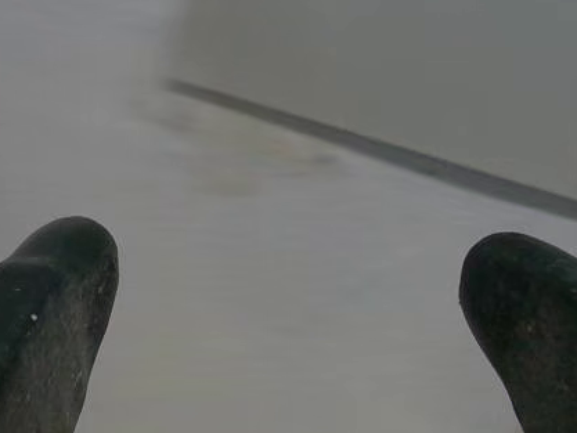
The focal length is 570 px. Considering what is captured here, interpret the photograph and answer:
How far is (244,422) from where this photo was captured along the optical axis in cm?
38.9

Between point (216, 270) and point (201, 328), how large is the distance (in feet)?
0.14

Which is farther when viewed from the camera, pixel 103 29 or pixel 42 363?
pixel 103 29

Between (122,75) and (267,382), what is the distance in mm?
215

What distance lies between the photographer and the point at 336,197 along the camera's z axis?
321mm

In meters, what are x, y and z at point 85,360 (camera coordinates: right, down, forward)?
(-0.032, 0.022, 0.086)

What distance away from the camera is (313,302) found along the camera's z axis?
349 mm

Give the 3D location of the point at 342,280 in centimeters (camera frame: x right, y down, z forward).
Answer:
(3.2, 3.8, 34.3)

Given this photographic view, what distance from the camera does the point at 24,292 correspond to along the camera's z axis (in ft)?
0.23

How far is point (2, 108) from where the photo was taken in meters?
0.30

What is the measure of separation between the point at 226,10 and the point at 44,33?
96mm

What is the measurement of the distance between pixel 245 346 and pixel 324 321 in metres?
0.05

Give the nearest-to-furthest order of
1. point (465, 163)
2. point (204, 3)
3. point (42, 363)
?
point (42, 363), point (204, 3), point (465, 163)

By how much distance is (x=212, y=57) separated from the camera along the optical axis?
28.8cm

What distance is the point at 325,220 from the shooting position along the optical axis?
12.86 inches

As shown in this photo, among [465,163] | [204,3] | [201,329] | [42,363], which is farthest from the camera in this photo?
[201,329]

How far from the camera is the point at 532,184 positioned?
316 millimetres

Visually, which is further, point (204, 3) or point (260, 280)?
point (260, 280)

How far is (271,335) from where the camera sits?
0.36 metres

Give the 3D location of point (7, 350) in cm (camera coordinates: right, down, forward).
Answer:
(-3.1, 1.5, 6.0)

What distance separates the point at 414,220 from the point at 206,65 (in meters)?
0.14

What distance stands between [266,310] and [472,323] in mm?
256

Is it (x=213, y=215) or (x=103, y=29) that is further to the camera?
(x=213, y=215)
